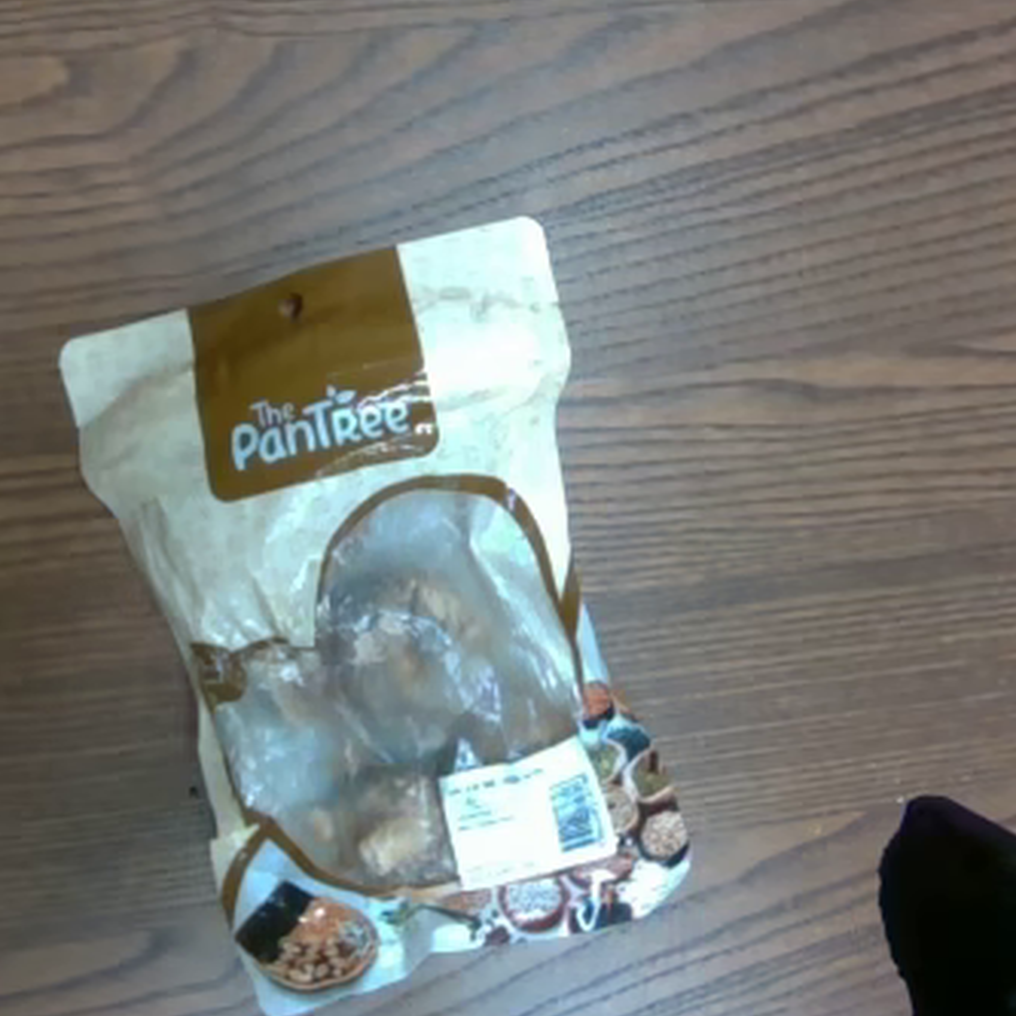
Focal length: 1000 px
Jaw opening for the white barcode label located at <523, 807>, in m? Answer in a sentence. To fit around the white barcode label located at <523, 807>, the fingers should spread 0.047 m.
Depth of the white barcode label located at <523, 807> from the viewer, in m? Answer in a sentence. From the lens, the white barcode label located at <523, 807> is about 0.301 m away.
